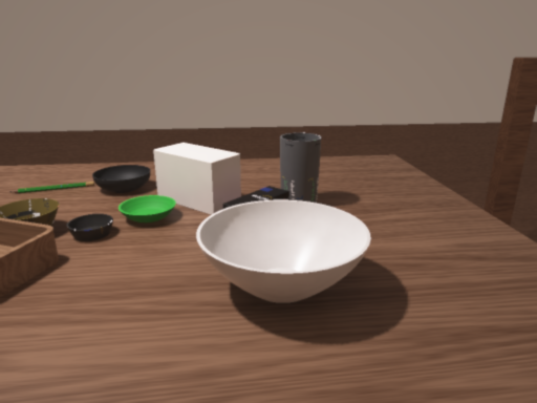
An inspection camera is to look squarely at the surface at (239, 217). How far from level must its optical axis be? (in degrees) around 27 degrees
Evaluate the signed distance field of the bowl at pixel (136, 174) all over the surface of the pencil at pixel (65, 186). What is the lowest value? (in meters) around 0.016 meters
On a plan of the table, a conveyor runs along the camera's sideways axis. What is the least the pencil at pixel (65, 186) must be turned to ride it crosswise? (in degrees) around 70 degrees
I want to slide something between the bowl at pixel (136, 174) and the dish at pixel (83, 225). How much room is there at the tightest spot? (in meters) around 0.110 meters
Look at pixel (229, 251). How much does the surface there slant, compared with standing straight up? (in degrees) around 43 degrees
